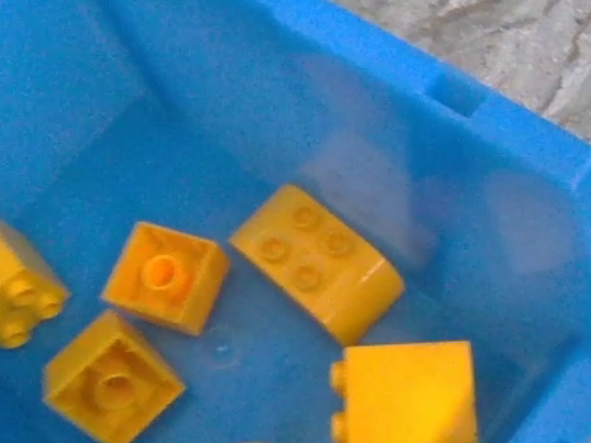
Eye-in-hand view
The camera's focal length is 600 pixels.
the yellow-orange lego @ x=340, y=279 physical width:
3.2 centimeters.
approx. length of the yellow-orange lego @ x=340, y=279:
6.0 centimeters.
distance camera to the yellow-orange lego @ x=340, y=279:
20.7 centimeters.
